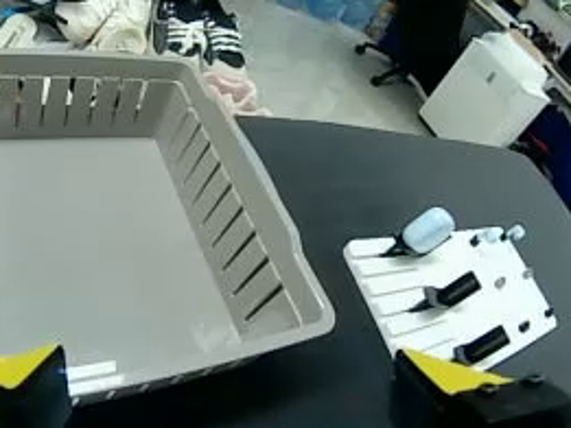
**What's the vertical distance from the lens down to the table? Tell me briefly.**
The lens's height over the table is 27 cm.

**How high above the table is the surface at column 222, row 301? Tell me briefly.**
Measured up from the table, the surface at column 222, row 301 is at 0 cm.

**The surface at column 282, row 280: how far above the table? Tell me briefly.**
Measured up from the table, the surface at column 282, row 280 is at 6 cm.

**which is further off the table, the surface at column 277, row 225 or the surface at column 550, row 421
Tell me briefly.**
The one that's higher is the surface at column 550, row 421.

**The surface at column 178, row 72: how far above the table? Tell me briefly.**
The surface at column 178, row 72 is 7 cm above the table.

